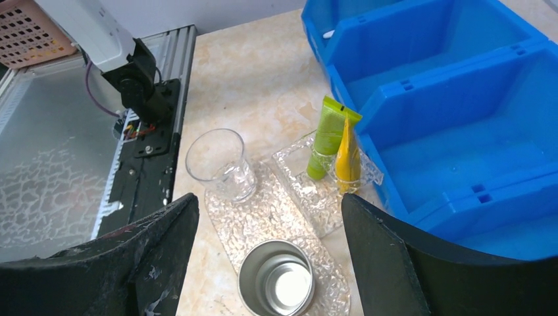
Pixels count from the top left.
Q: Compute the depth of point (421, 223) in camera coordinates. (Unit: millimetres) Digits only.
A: 287
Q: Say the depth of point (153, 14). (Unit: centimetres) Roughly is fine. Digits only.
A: 72
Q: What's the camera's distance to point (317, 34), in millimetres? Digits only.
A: 538
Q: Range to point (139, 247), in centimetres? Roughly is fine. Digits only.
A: 8
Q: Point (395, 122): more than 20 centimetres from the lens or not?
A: Yes
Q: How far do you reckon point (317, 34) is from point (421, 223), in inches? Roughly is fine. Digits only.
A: 16
